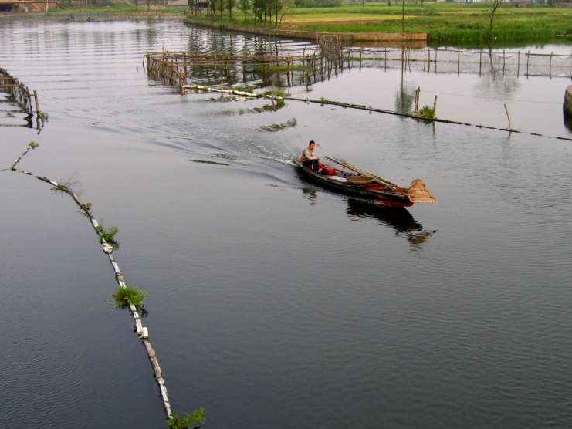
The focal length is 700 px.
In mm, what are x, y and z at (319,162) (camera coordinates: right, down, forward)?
(1522, -2386, 32195)

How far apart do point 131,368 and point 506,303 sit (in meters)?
10.7

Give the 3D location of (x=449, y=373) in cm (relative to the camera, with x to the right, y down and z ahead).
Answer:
(400, 388, 1715)

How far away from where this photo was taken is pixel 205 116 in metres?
49.0

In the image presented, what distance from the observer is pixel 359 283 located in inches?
875

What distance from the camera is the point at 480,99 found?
55579 mm

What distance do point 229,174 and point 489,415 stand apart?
21.7 meters

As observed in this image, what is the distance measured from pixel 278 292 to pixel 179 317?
3.20 meters

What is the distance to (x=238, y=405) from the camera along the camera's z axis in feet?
53.1

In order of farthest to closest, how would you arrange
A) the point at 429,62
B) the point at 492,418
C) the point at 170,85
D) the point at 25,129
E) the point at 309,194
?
the point at 429,62 → the point at 170,85 → the point at 25,129 → the point at 309,194 → the point at 492,418

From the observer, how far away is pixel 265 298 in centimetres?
2131

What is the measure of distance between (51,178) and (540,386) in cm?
2581

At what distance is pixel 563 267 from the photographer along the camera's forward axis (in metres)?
22.6

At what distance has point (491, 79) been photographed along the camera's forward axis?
2650 inches

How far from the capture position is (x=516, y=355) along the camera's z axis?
58.3 ft

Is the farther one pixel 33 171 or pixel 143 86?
pixel 143 86

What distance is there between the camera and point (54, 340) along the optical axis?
753 inches

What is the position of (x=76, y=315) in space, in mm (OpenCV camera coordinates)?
(-6005, 2914, 20493)

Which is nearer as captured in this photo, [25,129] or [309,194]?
[309,194]

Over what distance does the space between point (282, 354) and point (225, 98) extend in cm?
4093

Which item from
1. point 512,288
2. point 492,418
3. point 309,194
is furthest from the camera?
point 309,194

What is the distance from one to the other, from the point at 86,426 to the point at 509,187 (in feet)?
72.1

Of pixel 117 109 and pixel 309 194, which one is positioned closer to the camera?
pixel 309 194
